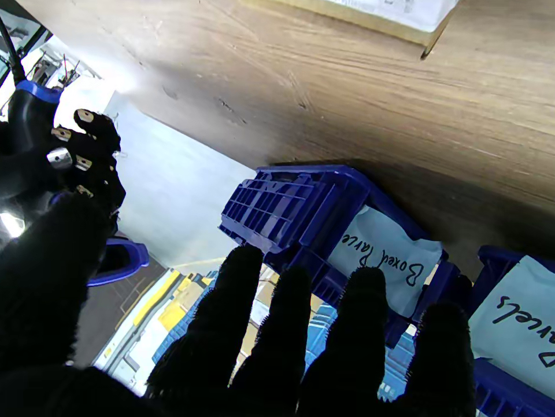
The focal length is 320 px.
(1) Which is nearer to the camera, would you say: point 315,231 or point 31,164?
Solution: point 31,164
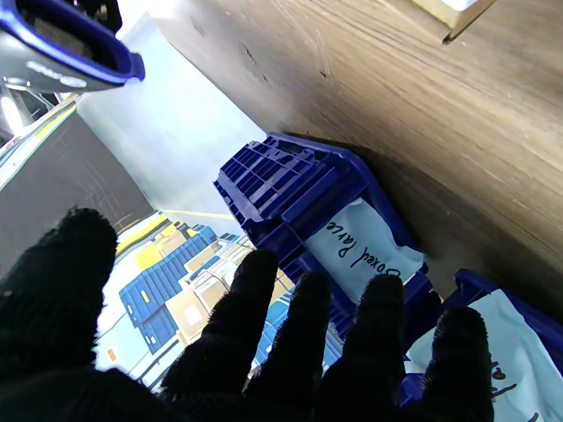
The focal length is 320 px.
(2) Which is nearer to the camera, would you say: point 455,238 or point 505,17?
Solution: point 505,17
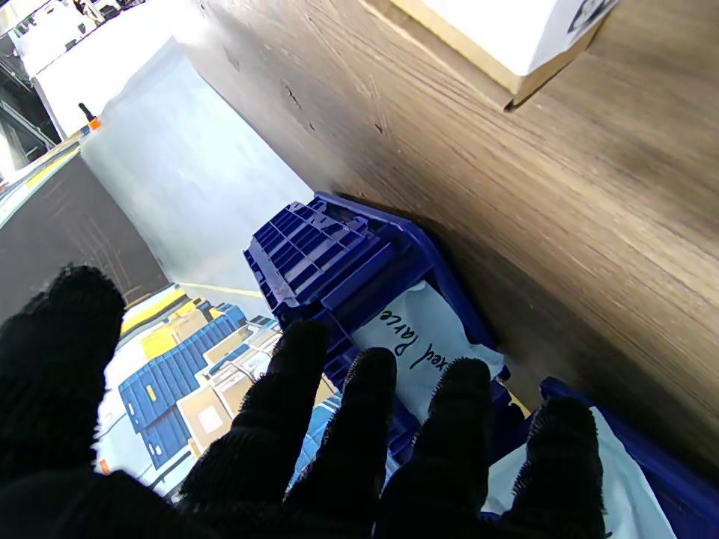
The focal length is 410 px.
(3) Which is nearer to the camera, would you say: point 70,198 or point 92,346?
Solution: point 92,346
